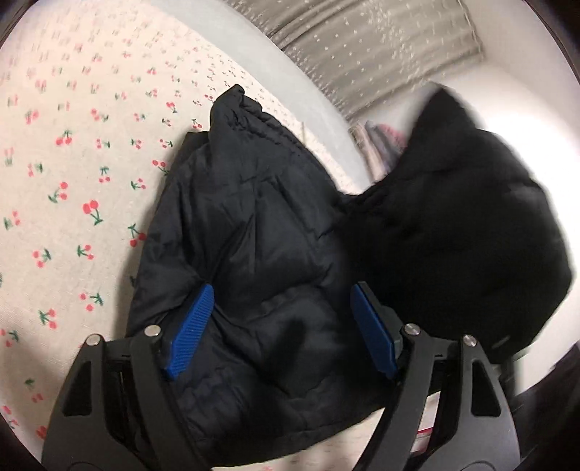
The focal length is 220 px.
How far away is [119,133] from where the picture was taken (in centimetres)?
14.1

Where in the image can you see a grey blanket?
[375, 45]

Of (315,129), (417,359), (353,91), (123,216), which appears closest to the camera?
(417,359)

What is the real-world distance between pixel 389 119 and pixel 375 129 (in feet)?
4.25

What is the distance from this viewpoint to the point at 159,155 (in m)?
0.17

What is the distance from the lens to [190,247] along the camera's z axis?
0.395ft

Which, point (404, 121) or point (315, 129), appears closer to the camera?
point (315, 129)

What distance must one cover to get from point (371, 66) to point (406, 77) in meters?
0.46

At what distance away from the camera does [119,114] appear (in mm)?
144

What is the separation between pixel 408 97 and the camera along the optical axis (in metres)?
2.01

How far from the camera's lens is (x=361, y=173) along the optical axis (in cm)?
92.7

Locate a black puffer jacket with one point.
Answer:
(254, 225)

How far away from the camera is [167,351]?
0.06m

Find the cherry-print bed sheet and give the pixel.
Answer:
(73, 203)

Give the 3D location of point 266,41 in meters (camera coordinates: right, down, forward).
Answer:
(-0.072, -0.907, 0.789)

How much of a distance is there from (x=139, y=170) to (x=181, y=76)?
7.58 inches

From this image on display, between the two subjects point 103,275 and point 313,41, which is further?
point 313,41

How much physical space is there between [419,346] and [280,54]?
3.856 feet

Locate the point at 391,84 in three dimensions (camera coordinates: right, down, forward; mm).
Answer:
(1262, -1659, 1924)

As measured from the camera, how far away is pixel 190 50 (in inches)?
10.92
